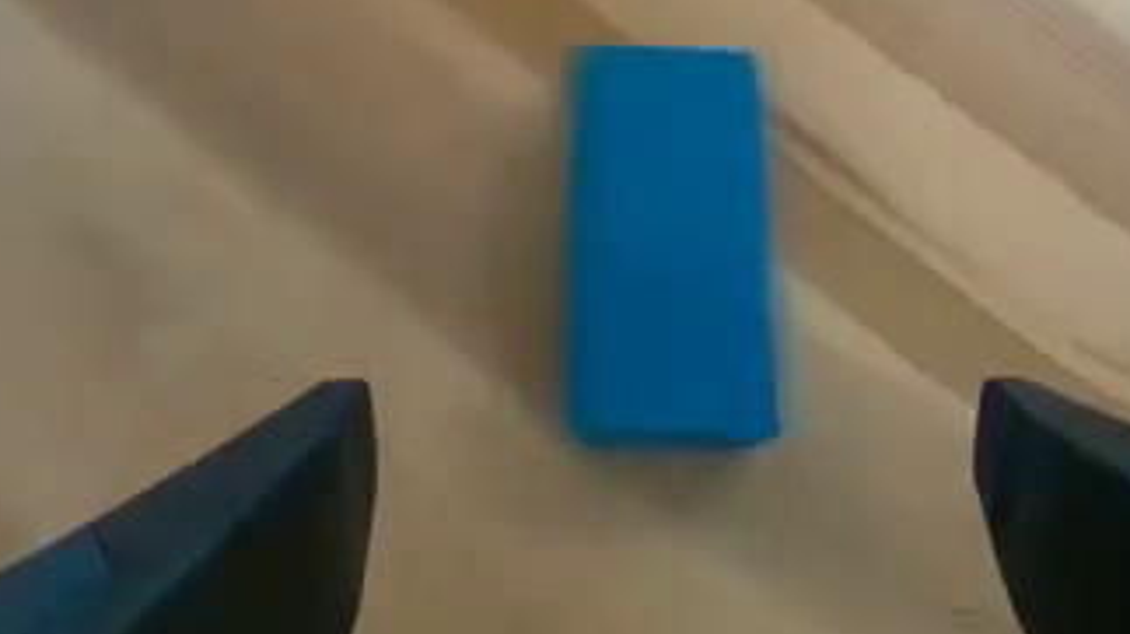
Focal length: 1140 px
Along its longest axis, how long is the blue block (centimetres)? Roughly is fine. 6 centimeters
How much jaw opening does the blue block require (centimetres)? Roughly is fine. 3 centimeters
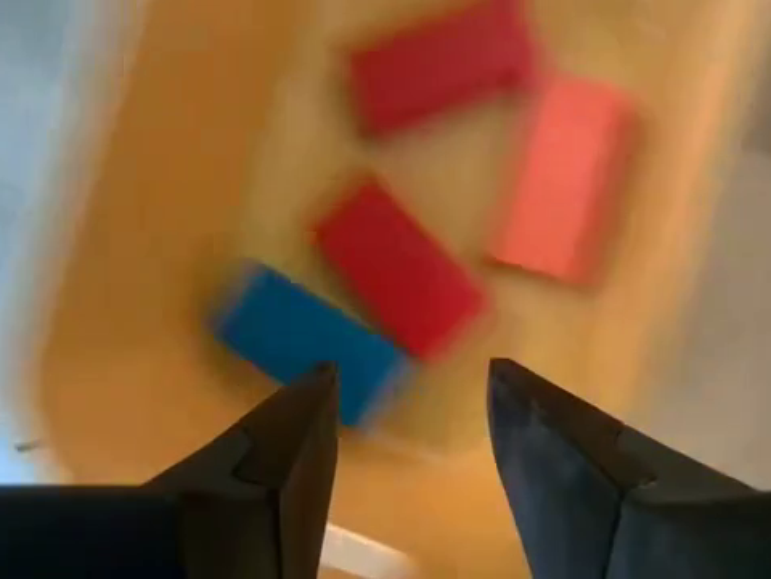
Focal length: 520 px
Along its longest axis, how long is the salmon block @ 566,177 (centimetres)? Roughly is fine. 6 centimeters
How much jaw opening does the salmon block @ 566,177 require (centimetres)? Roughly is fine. 3 centimeters
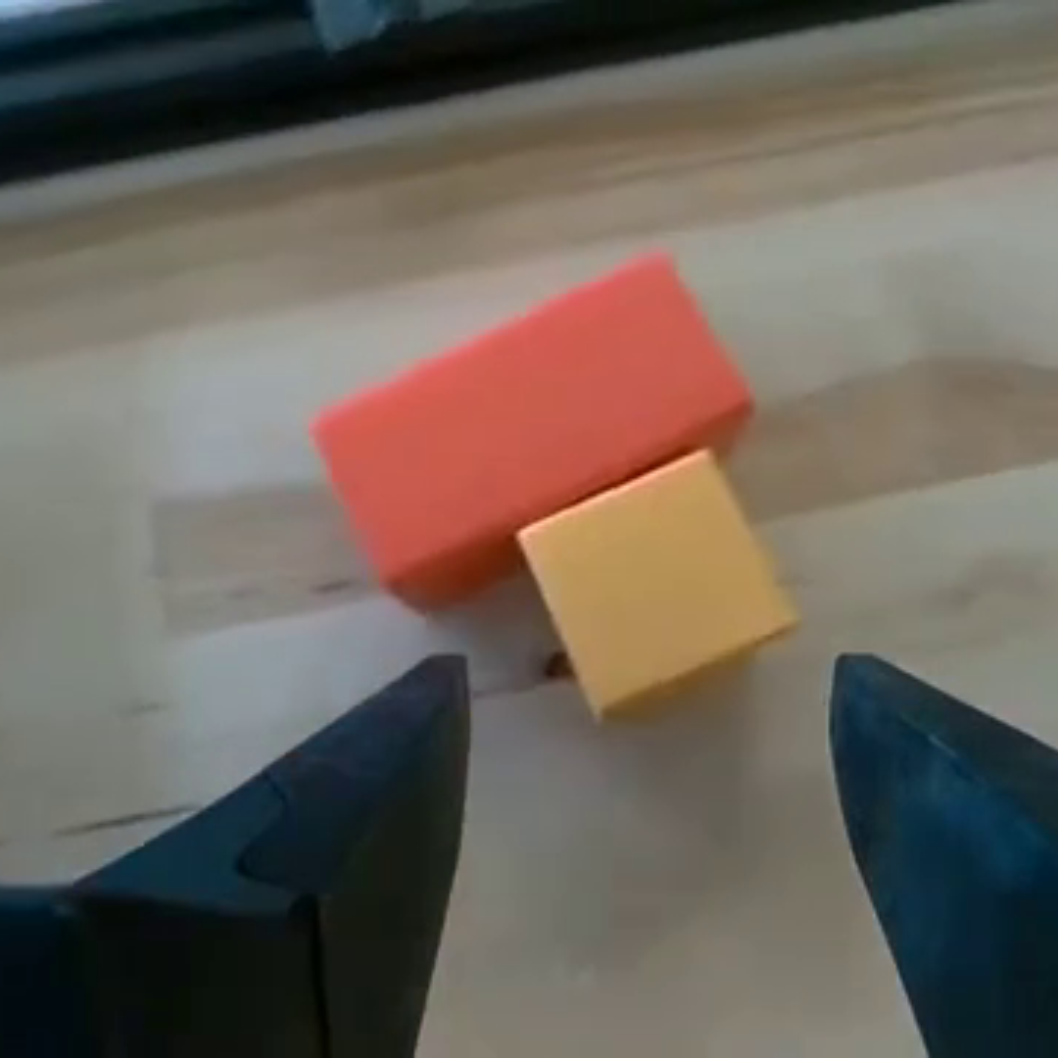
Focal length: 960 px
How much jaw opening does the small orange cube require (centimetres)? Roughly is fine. 3 centimeters
